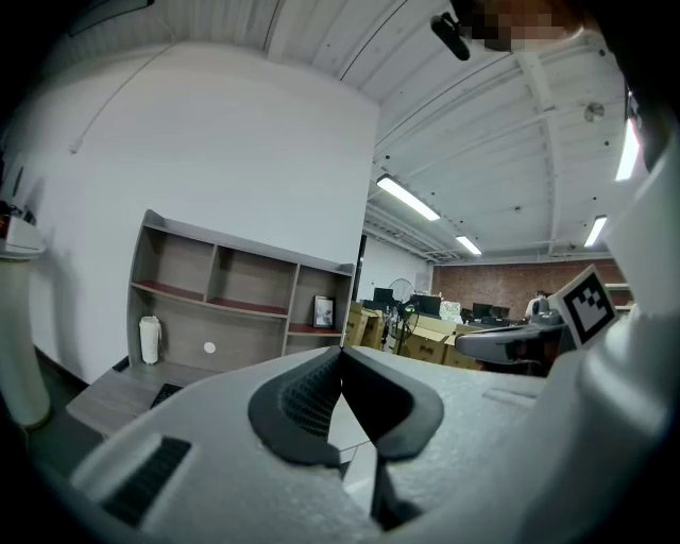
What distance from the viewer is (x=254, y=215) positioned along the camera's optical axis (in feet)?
2.096

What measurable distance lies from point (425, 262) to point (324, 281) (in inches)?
214.72

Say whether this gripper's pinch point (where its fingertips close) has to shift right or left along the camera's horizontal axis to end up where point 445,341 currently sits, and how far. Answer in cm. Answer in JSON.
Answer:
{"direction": "right", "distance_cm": 130.2}

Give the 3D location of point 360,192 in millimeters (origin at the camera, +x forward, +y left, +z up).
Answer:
(917, -123, 469)

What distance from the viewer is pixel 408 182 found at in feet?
7.220

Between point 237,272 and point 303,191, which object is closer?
point 237,272

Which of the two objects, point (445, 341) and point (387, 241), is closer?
point (445, 341)

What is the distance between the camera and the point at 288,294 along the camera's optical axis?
0.642 meters

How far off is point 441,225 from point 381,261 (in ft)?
6.245

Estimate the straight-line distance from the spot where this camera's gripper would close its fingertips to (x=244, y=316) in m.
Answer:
0.672

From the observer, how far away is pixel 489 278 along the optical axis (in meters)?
3.797

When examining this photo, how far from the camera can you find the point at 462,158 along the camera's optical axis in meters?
1.448

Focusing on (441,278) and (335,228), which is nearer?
(335,228)

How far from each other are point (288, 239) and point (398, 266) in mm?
4514

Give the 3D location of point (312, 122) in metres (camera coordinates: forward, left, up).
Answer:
(0.764, 0.167, 0.893)

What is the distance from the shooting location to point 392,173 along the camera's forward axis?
6.899 feet

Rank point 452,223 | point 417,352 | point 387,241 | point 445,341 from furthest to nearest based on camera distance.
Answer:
point 387,241
point 452,223
point 417,352
point 445,341

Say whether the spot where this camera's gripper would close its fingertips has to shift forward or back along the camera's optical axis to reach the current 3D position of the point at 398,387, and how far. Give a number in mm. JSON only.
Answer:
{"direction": "back", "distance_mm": 53}

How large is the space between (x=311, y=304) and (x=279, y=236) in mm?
355

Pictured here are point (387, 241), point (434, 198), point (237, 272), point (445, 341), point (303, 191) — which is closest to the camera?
point (237, 272)

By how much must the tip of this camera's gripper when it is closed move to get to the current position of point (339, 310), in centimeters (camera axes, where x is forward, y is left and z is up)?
(64.2, 1.3, -14.4)

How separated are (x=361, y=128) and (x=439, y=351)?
8.115 ft

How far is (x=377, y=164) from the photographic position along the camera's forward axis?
6.455 feet

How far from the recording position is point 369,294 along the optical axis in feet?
13.981

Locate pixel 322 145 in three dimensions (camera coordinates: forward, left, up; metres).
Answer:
(0.796, 0.105, 0.729)

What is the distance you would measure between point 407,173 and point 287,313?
2427 mm

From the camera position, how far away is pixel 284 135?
2.256 feet
